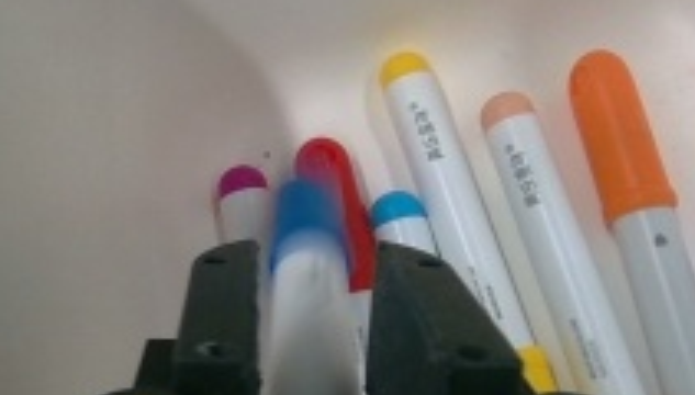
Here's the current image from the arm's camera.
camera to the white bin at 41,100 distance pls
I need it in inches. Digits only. 4.6
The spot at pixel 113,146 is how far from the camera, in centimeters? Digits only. 14.2
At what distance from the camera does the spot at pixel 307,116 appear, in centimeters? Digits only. 21.3
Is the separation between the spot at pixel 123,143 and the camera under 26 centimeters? yes
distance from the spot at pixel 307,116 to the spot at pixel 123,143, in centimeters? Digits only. 7.7
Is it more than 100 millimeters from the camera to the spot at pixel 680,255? yes
